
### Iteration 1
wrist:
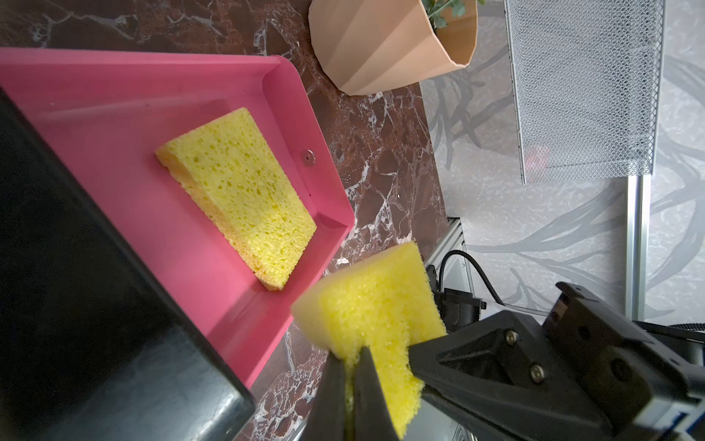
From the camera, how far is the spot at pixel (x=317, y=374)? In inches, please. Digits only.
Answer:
15

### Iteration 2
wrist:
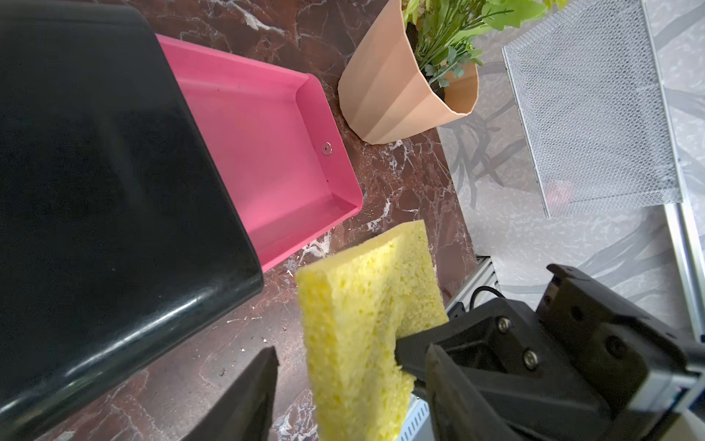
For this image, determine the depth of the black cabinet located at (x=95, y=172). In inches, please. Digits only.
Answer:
5
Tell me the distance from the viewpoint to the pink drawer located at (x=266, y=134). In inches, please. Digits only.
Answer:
11
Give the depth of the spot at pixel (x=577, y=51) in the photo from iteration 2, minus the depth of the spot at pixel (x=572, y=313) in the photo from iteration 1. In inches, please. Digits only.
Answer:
14

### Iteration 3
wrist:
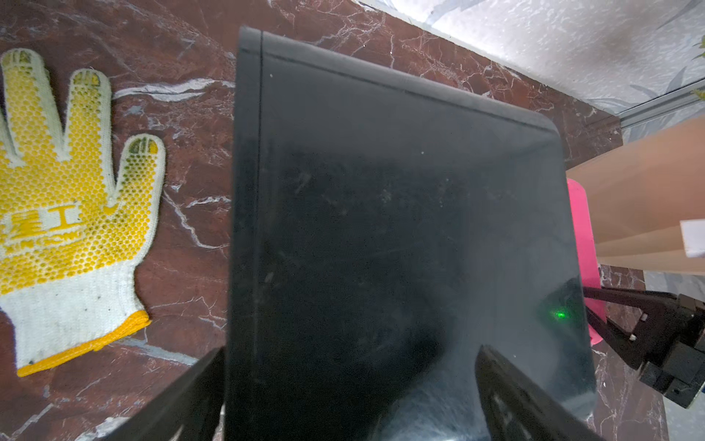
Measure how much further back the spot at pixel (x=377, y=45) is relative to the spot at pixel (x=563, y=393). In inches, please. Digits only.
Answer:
9
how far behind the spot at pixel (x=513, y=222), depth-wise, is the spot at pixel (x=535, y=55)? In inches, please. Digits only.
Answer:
13
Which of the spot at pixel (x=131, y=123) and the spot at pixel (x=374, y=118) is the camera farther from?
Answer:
spot at pixel (x=131, y=123)
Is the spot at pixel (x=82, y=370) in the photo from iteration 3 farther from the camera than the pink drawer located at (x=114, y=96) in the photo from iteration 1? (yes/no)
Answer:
yes
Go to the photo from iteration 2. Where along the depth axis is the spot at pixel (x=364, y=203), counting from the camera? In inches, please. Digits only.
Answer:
19
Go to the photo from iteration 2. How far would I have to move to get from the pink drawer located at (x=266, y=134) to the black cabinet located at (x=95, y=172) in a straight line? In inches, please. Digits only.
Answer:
7
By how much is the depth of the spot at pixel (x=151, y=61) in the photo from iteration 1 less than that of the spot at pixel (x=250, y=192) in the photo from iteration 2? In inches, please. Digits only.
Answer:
4
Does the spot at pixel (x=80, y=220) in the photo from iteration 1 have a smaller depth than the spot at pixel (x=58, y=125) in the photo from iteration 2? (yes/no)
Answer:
yes
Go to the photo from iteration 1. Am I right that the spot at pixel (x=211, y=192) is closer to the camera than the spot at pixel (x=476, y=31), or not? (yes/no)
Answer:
yes
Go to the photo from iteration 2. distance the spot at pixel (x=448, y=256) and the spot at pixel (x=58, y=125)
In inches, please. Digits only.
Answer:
26
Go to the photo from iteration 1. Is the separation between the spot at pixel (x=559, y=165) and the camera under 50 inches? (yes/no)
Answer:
yes
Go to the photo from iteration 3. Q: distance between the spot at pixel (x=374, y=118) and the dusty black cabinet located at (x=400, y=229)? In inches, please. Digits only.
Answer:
2
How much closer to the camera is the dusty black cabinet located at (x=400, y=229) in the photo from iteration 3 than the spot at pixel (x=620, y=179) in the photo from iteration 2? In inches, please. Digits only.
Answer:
15
